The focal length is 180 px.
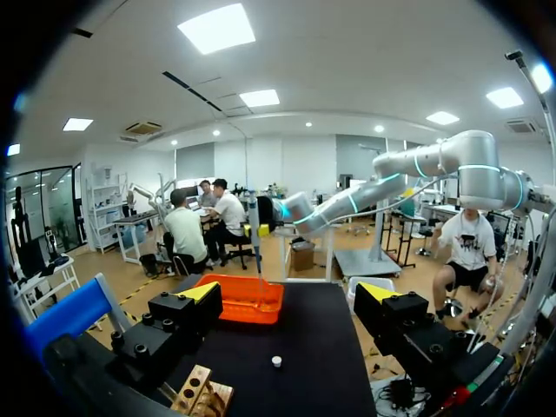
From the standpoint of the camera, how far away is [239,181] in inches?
211.64

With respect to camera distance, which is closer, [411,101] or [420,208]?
[411,101]

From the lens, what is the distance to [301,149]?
5079mm

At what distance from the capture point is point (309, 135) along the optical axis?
498.6 centimetres

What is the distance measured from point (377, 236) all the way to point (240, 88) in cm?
291.9

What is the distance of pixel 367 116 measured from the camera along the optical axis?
3.241 m

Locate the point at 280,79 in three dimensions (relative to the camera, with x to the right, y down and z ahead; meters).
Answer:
(-0.088, -1.946, 2.068)

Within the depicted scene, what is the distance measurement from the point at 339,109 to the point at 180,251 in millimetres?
3673

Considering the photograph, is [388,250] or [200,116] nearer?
[388,250]

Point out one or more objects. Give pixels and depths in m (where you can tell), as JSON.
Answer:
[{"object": "stopper", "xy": [275, 361], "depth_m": 0.331}, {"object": "rack", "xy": [201, 394]}, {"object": "orange tray", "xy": [251, 314], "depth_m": 0.480}]

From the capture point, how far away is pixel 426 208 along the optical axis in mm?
3148

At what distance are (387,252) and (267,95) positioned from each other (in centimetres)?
317.9

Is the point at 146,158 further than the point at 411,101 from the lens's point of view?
Yes

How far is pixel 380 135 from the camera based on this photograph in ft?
14.989

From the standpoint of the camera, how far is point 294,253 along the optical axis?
7.696ft

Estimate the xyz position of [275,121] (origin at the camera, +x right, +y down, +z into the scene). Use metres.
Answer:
(-0.241, -2.191, 3.789)

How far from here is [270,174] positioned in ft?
16.719

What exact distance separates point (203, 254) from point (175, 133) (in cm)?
349.9
